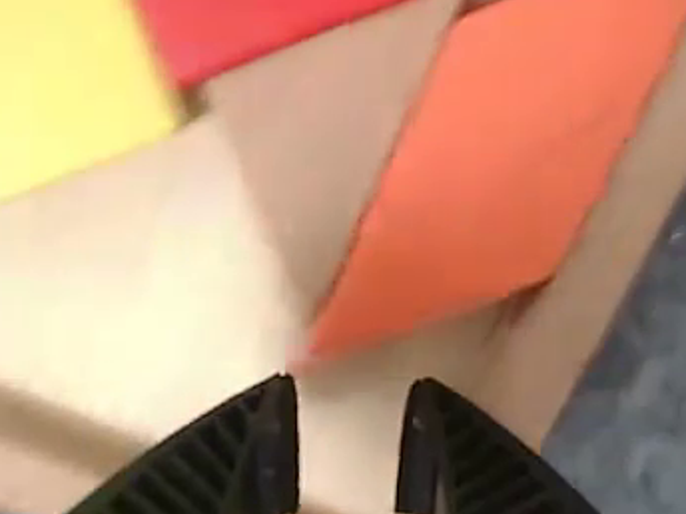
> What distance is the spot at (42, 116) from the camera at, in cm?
~11.4 cm
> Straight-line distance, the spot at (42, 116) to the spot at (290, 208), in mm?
~33 mm
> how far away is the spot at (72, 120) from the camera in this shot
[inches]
~4.5 in
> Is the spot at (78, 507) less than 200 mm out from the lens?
yes
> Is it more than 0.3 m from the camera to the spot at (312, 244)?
no
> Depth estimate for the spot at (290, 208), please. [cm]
~11.6 cm
